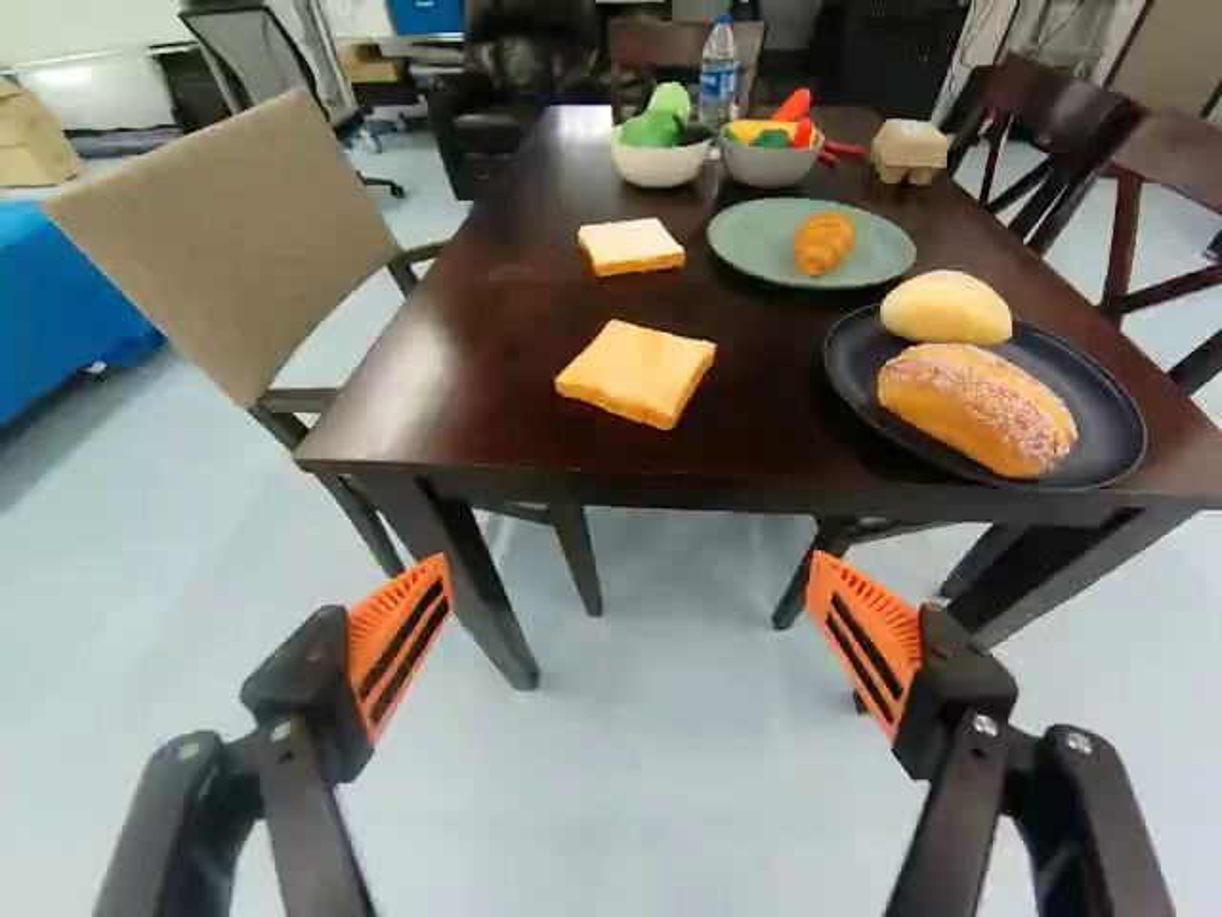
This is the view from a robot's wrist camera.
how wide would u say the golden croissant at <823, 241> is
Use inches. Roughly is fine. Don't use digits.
three inches
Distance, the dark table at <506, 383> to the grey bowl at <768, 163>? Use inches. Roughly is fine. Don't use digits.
twenty-three inches
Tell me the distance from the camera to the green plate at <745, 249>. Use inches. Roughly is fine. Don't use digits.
twenty-three inches
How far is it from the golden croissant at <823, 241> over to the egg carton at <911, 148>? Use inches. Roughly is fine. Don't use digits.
fifteen inches
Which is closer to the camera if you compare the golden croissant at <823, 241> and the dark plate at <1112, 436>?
the dark plate
